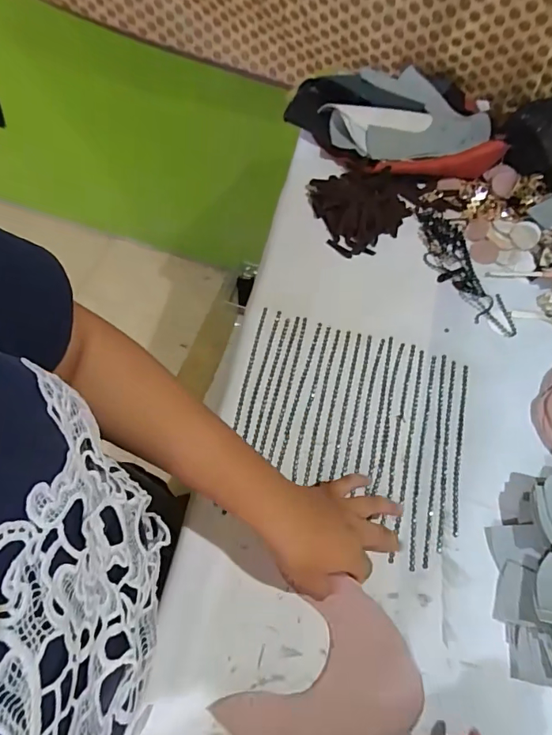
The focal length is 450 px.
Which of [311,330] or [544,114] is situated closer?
[311,330]

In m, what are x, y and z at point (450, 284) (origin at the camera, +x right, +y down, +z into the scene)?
(0.225, -0.108, 0.586)

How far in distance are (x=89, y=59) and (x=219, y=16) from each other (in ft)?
1.356

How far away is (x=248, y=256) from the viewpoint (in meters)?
1.458

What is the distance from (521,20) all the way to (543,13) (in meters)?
0.027

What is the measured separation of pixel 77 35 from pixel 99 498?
1174mm

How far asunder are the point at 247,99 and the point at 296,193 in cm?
47.1

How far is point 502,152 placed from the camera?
635 millimetres

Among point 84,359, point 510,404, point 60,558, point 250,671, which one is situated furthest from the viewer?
point 510,404

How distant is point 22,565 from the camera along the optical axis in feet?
0.572

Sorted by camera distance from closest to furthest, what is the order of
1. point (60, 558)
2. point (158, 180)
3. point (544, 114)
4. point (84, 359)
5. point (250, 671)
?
point (60, 558), point (84, 359), point (250, 671), point (544, 114), point (158, 180)

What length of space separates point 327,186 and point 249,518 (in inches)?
18.03

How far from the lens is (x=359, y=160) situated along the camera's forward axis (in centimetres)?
62.9

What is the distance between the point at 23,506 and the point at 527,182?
699 millimetres

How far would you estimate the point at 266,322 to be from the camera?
1.775 feet

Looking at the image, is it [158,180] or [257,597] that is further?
[158,180]

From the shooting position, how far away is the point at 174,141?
1.193 metres

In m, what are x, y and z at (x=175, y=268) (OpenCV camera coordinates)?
(-0.329, -0.327, 1.491)

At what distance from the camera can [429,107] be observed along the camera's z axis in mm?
666

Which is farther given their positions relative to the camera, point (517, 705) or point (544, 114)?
point (544, 114)

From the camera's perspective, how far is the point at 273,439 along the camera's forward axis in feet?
1.594

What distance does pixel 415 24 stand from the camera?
2.263ft

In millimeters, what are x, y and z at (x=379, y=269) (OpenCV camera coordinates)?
(134, -127, 589)
